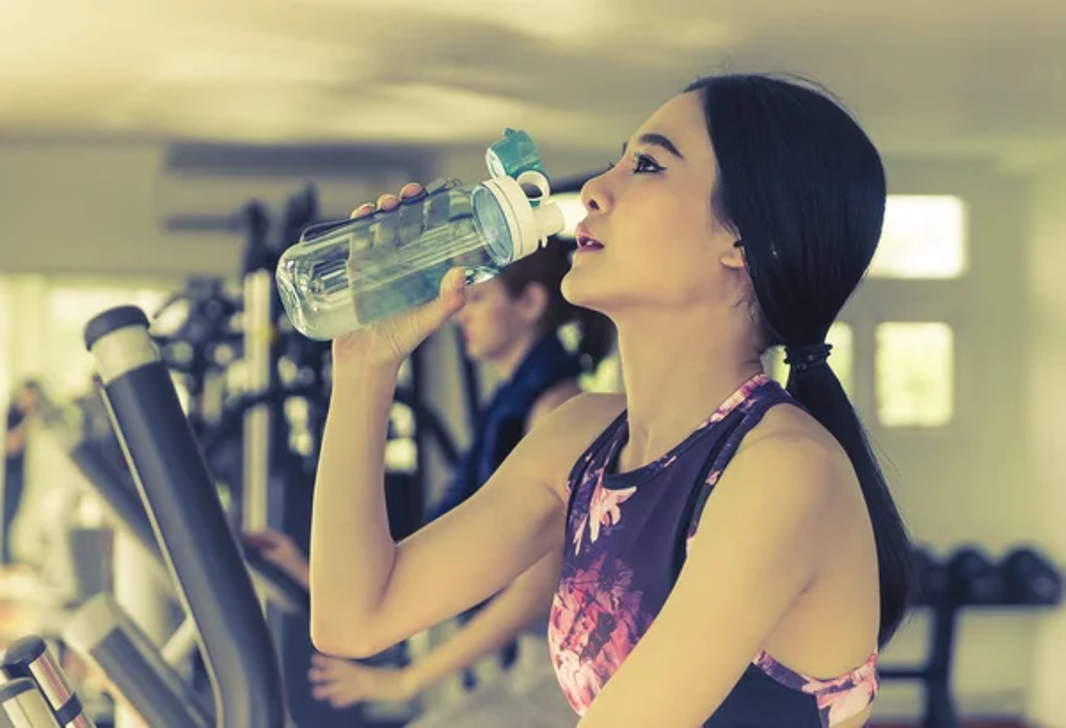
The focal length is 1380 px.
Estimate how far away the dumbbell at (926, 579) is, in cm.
503.5
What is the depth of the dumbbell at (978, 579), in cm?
514.1
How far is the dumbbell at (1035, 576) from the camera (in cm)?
521.5
